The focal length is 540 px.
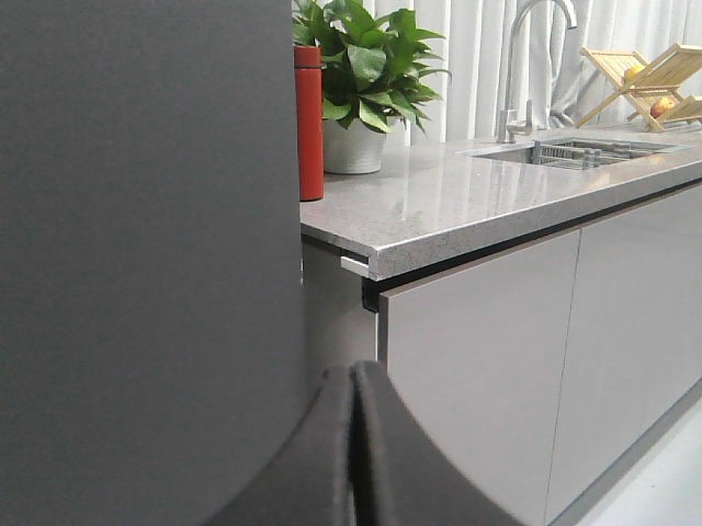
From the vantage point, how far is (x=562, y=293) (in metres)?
0.970

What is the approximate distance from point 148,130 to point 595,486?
1.402 m

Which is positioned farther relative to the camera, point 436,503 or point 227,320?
point 227,320

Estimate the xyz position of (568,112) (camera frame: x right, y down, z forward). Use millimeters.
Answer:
(865, -566, 2193)

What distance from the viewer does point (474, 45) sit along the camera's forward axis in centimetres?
163.2

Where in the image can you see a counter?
[494, 209]

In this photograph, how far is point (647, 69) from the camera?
1970 mm

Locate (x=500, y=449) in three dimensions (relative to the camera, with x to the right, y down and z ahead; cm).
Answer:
(25.8, 35.2, 96.0)

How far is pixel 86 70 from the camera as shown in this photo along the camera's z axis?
0.370m

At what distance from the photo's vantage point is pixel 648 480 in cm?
148.3

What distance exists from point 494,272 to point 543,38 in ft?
4.643

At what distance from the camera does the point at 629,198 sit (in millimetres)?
1061

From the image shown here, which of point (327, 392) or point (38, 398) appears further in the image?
point (38, 398)

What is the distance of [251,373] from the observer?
55.0 cm

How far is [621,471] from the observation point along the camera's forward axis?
1.482 metres

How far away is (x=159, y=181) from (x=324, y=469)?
396mm

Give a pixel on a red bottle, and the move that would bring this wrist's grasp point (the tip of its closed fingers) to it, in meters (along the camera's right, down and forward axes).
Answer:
(309, 122), offset (-0.072, -0.235, 0.725)

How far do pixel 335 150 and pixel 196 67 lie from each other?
2.274ft

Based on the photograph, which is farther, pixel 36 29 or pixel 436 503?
pixel 36 29
